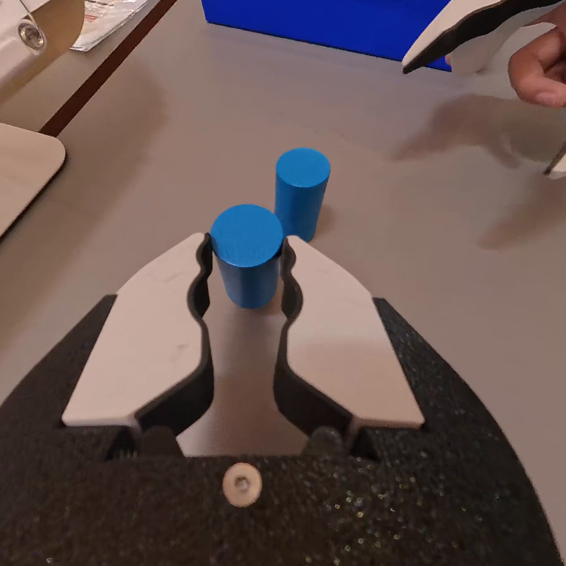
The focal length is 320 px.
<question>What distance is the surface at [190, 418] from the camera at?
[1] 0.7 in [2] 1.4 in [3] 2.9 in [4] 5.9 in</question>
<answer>[3] 2.9 in</answer>
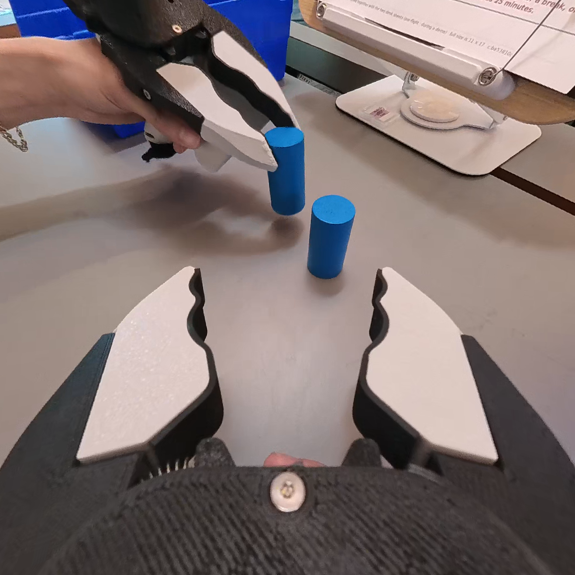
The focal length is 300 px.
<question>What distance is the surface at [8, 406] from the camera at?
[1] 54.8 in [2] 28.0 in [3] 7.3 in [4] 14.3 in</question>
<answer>[3] 7.3 in</answer>
